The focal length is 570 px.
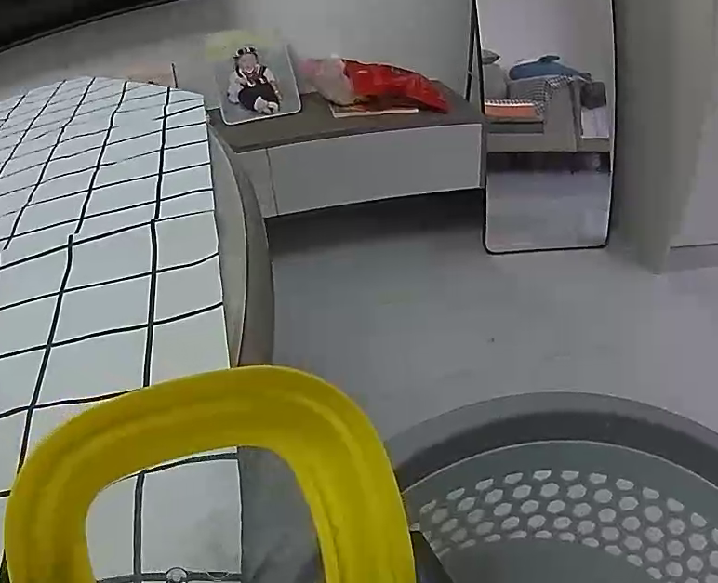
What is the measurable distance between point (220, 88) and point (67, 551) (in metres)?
1.369

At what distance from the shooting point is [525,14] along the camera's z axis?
126.6 centimetres

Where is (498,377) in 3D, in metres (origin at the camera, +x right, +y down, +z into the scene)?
(0.299, 0.170, 1.181)

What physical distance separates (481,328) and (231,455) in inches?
46.40

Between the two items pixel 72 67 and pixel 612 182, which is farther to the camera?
pixel 612 182

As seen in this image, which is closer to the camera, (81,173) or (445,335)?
(81,173)

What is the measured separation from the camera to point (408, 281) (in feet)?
4.720

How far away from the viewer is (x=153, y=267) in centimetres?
25.6

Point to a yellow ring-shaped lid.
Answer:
[213,566]

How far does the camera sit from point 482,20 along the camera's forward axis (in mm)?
1262

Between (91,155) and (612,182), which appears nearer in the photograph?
(91,155)

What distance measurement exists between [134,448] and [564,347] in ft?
4.205

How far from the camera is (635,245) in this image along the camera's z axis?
1.572 m

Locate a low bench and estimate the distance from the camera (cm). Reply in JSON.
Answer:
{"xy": [352, 148], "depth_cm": 130.8}

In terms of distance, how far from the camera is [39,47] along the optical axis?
1165 mm

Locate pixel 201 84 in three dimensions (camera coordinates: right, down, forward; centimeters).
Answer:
(-36.7, -54.0, 135.4)

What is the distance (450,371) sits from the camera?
1197 mm

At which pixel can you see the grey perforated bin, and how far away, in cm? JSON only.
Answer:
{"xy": [641, 538], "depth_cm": 24.1}

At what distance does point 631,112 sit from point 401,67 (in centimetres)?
64.7

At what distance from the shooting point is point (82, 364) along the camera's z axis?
0.679 feet
